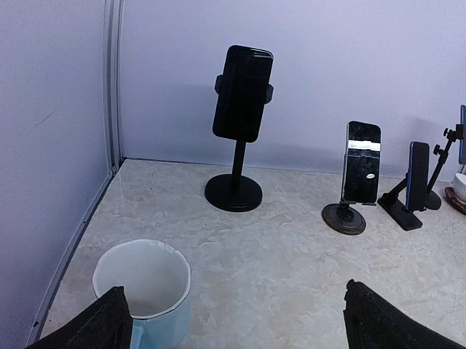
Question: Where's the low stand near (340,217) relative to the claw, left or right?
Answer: right

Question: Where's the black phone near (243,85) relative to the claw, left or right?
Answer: right

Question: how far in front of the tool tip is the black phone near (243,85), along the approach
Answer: 325 mm

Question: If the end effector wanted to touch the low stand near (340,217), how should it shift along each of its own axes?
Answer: 204 mm right, 189 mm down, 314 mm forward

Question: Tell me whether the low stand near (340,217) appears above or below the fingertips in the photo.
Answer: above

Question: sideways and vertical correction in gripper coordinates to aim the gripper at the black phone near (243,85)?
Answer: 15 mm right, 45 mm up

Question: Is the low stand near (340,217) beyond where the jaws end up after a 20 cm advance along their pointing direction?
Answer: yes

